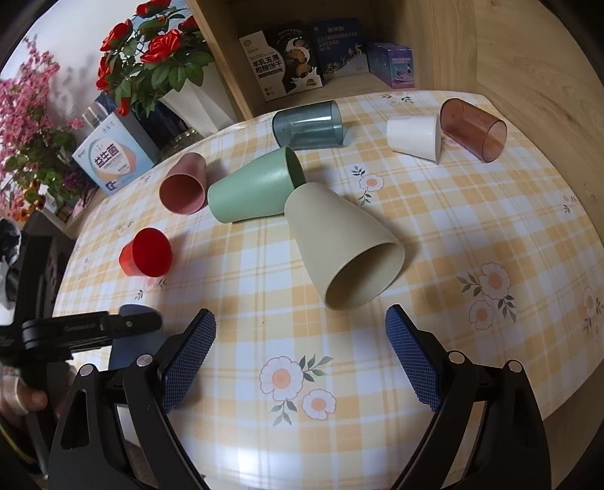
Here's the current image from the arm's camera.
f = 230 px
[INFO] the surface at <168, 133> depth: 63.6 centimetres
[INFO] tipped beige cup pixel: <340, 245>
